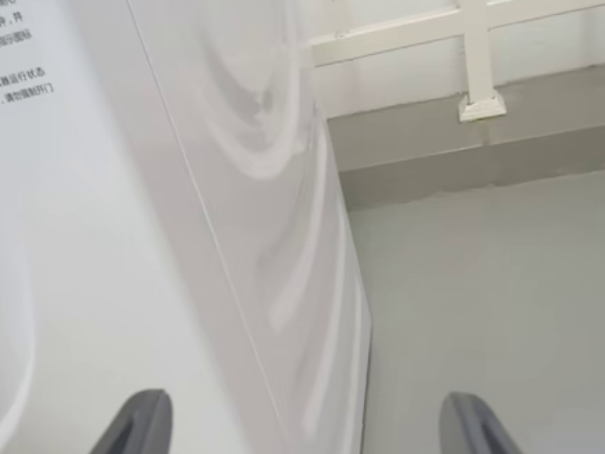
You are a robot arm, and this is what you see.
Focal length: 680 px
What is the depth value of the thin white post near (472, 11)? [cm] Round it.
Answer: Looks like 112cm.
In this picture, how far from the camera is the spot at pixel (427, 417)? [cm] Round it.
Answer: Depth: 68cm.
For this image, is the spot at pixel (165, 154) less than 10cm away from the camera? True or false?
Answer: false
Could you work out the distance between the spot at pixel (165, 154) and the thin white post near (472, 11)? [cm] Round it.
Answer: Around 92cm, point to point.
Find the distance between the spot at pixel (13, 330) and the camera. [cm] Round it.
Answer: Close to 35cm.
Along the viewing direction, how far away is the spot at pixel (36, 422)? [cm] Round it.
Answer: I'd estimate 36cm.
